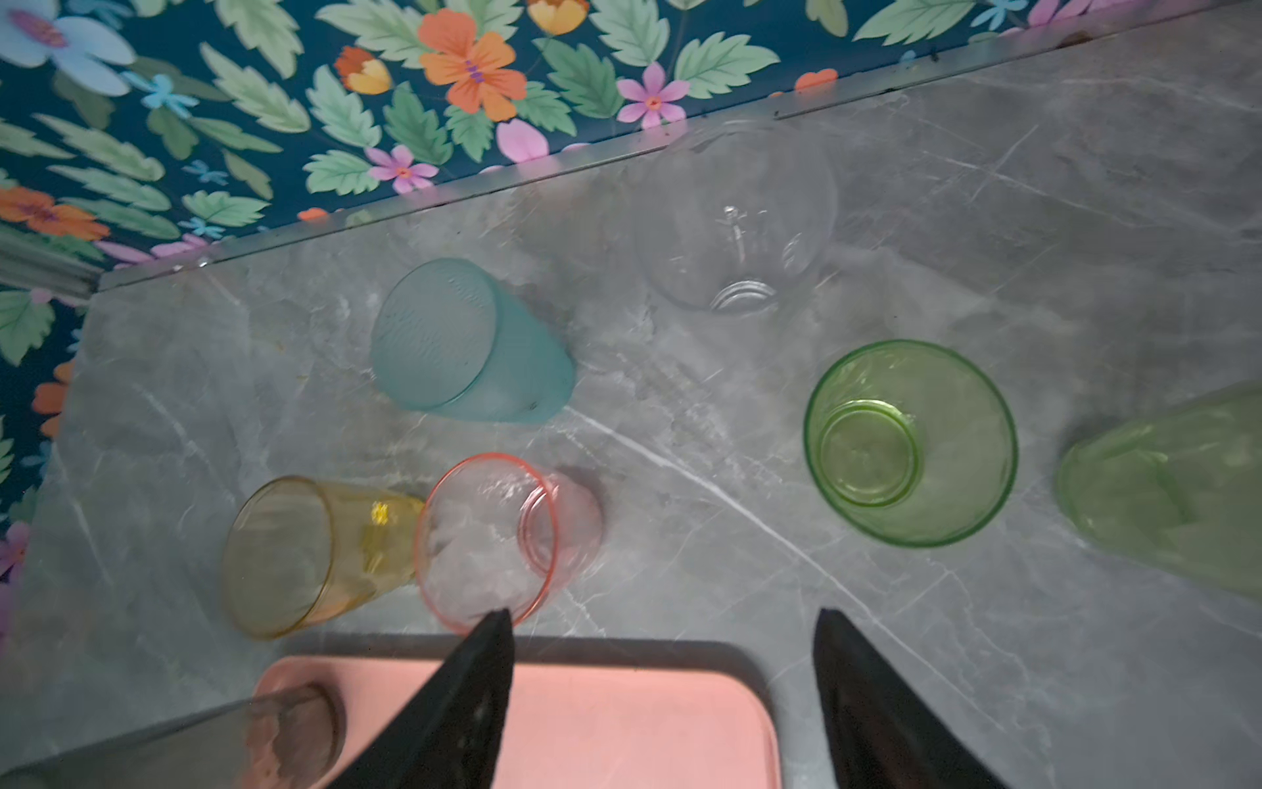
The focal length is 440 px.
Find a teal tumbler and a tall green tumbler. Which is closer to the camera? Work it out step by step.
Teal tumbler: at (467, 357), depth ≈ 22.7 cm
Tall green tumbler: at (1159, 488), depth ≈ 17.5 cm
Compare the depths: 17.5 < 22.7
Answer: tall green tumbler
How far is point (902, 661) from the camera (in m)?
0.248
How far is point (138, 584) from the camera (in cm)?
39.6
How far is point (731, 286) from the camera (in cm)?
32.2
